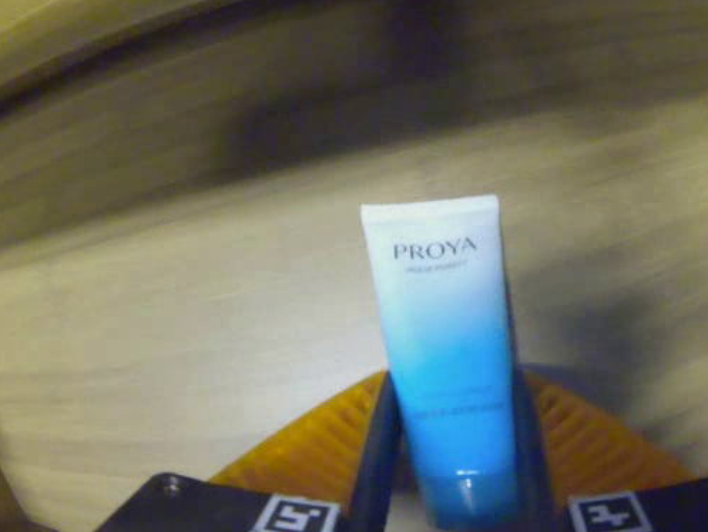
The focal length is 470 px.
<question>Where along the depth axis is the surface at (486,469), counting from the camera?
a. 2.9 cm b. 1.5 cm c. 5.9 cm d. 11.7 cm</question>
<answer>d</answer>
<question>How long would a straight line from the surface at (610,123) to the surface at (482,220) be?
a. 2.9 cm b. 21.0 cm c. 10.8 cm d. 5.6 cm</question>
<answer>c</answer>
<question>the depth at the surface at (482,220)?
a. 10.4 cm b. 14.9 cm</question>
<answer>a</answer>
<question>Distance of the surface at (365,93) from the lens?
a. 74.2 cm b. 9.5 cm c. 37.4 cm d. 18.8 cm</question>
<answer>d</answer>
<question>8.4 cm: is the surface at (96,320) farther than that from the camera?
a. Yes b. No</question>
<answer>a</answer>
